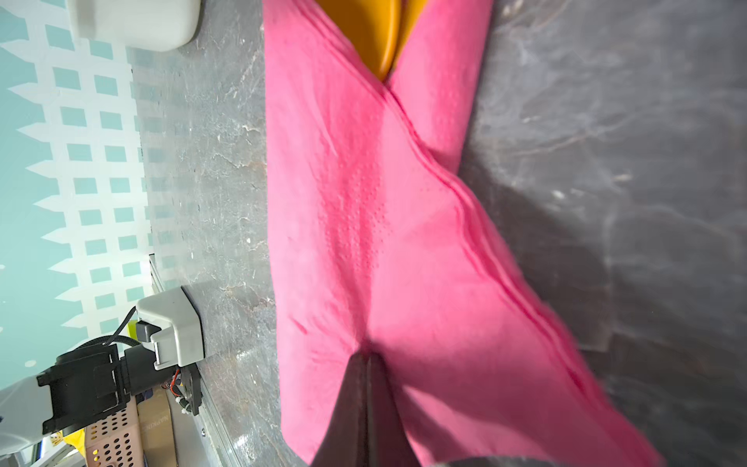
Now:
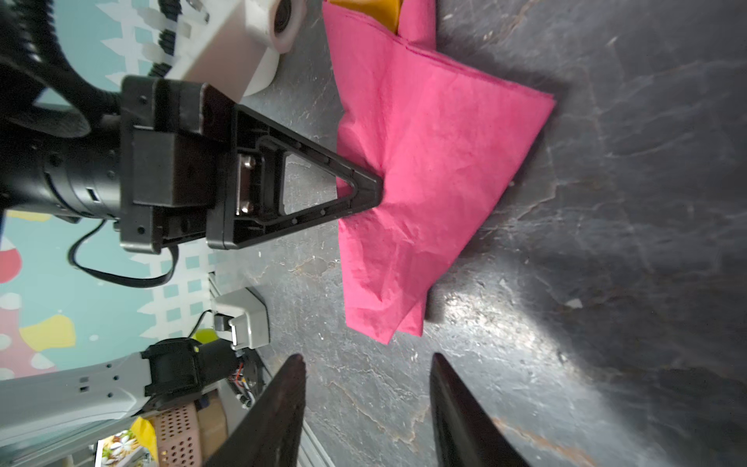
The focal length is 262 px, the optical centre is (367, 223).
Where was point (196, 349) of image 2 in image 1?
[121, 355]
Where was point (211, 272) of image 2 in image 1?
[151, 254]
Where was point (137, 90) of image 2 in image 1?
moved
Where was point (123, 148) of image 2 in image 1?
moved
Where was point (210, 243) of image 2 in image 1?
moved
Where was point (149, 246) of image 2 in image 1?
moved
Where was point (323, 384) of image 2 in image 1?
[256, 432]
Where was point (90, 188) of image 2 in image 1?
out of view
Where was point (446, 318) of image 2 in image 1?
hidden
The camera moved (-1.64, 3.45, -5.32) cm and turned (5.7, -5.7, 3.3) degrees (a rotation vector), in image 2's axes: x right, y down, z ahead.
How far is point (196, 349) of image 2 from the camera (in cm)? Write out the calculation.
Match in image 1: (121, 355)
Lens distortion: small, but non-square pixels can throw off triangulation
Depth by eye ≈ 41.5 cm
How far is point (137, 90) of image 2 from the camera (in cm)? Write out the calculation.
Match in image 1: it moved, so can't triangulate
Depth by eye ≈ 9.6 cm
